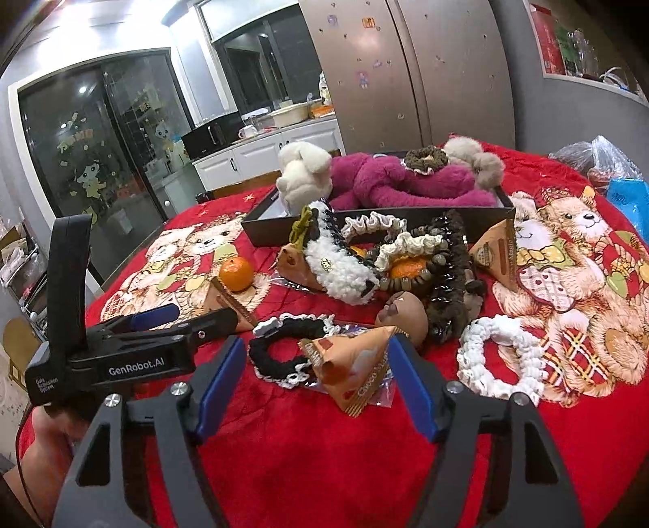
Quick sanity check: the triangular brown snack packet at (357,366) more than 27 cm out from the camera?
No
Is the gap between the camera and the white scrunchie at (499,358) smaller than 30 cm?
Yes
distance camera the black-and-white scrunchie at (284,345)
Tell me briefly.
18.9 cm, roughly.
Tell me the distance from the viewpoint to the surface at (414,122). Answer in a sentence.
That's 94.7 cm.
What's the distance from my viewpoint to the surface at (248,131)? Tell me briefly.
Depth: 167.2 cm.
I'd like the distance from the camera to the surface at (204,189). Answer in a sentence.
That's 215.1 cm.
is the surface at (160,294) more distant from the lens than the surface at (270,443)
Yes
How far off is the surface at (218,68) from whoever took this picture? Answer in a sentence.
The camera is 154.9 cm from the surface at (218,68).
